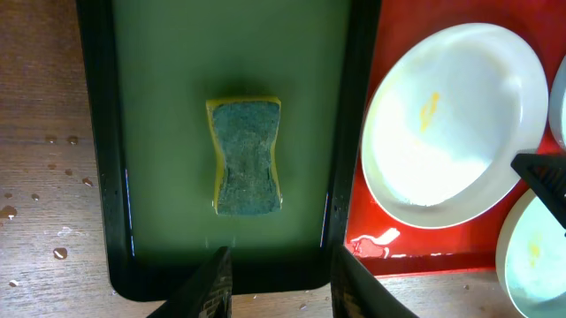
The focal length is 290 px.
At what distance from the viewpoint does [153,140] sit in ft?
0.75

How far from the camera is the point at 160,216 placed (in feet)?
0.81

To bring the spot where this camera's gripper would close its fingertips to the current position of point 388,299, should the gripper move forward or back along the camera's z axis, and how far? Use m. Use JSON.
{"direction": "back", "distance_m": 0.032}

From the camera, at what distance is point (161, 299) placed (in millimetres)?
229

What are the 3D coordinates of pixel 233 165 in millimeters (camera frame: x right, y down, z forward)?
(-39, 5, 222)

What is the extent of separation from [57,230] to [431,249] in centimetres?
36.4

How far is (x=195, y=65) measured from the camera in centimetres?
21.7

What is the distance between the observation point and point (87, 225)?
0.794ft

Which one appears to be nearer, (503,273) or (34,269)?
(34,269)

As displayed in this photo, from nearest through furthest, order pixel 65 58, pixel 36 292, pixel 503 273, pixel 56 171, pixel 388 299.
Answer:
pixel 388 299 → pixel 65 58 → pixel 56 171 → pixel 36 292 → pixel 503 273

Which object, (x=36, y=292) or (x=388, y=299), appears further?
(x=36, y=292)

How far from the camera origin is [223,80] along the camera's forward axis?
22.4 cm

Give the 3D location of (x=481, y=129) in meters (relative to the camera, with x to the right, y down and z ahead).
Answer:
(0.194, -0.030, 0.280)

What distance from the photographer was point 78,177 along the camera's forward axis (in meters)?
0.23

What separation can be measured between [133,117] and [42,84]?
6.4cm

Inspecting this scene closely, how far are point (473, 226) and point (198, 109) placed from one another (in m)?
0.32

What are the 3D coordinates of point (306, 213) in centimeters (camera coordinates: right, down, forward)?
(2.1, 5.1, 27.2)

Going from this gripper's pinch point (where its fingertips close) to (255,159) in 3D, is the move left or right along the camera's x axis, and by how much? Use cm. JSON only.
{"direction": "left", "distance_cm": 2.1}

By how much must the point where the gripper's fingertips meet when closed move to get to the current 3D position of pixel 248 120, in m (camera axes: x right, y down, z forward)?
(-0.026, -0.063, 0.117)

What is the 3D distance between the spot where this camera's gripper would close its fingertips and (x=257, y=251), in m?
0.19

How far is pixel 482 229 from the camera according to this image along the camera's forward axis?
0.32 metres

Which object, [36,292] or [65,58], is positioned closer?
[65,58]

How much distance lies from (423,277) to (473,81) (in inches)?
8.71

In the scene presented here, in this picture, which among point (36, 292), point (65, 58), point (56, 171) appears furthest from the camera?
point (36, 292)

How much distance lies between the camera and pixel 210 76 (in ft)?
0.73

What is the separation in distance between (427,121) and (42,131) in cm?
32.1

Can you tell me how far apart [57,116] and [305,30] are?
0.653ft
